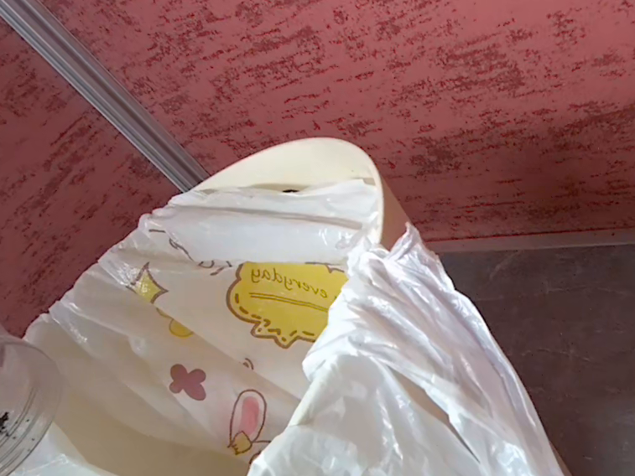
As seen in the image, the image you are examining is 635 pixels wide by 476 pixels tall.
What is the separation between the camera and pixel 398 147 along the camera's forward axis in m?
0.646

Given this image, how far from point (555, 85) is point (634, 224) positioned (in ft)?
0.560

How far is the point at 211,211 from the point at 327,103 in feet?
1.111

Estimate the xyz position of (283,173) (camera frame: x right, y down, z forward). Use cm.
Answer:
(-1.4, -3.3, 33.6)

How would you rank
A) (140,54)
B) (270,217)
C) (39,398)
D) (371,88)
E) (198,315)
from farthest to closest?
1. (140,54)
2. (371,88)
3. (198,315)
4. (270,217)
5. (39,398)

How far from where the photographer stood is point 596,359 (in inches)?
17.45

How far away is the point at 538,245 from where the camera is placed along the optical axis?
584mm

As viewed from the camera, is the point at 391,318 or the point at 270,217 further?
the point at 270,217

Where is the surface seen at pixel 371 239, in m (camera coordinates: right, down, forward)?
(0.022, 0.000, 0.214)

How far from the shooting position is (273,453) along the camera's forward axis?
17.2 centimetres

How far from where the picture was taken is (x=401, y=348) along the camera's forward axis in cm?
17.9

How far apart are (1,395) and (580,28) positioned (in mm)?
413

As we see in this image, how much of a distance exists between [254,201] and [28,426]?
13.5 centimetres

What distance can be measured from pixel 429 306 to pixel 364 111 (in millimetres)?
470

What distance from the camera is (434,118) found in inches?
22.82

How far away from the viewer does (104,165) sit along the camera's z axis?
887 millimetres

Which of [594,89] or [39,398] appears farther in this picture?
[594,89]

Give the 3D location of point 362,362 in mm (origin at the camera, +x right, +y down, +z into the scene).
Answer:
(16, 37, 182)

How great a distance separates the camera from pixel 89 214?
0.870 meters

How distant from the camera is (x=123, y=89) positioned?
0.875 meters

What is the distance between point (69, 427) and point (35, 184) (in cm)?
55.2

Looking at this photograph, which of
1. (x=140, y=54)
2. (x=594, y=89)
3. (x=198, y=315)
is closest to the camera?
(x=198, y=315)
